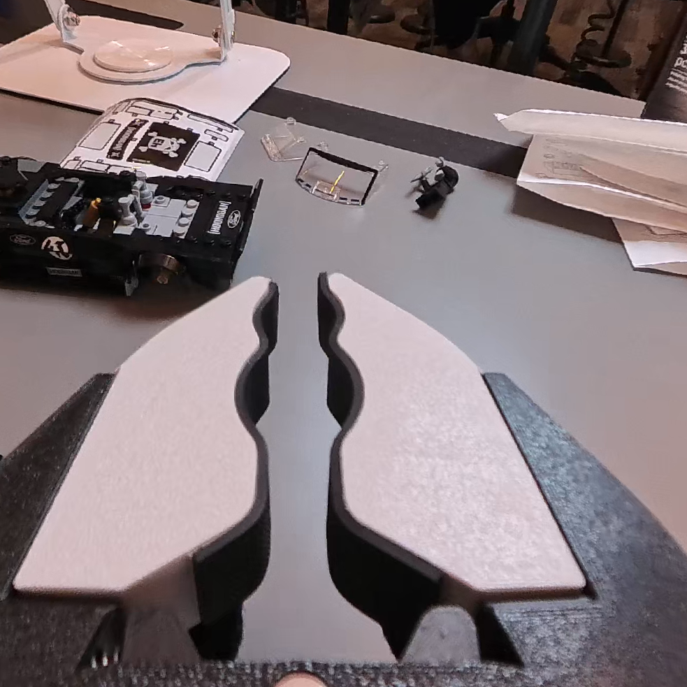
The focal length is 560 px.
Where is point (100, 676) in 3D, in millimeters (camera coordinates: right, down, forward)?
(-23, 31, 52)

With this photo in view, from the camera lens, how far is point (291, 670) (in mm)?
54

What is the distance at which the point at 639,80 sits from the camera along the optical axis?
2455 mm

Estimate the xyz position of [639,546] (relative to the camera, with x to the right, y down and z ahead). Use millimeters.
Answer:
(35, 24, 72)

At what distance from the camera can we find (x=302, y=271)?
0.952ft

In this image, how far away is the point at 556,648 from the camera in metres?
0.06

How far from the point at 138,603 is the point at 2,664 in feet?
0.04

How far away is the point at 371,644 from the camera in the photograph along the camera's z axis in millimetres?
175

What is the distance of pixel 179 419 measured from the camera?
85 mm

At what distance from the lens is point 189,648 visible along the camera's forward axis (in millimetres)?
58

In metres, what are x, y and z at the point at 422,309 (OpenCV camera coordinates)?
(0.037, -0.018, 0.280)

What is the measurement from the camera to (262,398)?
0.360 feet

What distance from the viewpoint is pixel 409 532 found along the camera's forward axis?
0.07 m
